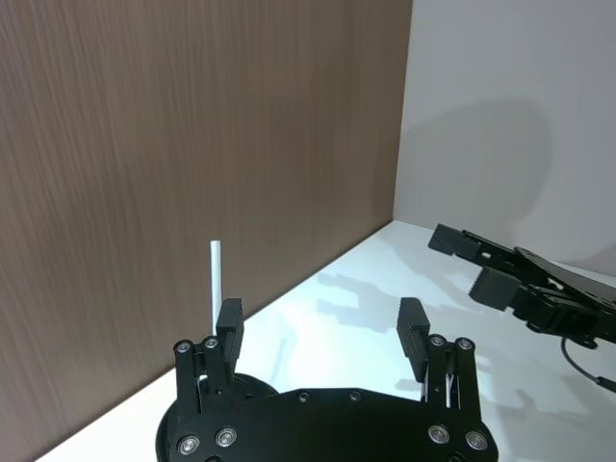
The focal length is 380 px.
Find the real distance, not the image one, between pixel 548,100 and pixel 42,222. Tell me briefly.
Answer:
Looks like 67.5 cm.
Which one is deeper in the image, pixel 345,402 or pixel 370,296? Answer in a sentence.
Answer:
I'd go with pixel 370,296.
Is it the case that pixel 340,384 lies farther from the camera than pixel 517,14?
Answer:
No
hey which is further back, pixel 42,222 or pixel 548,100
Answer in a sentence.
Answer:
Pixel 548,100 lies farther out.
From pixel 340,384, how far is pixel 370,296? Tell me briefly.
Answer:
18.5 cm
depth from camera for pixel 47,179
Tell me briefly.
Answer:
28.1 cm or so.
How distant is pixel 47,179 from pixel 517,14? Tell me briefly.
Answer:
65.2 cm or so.
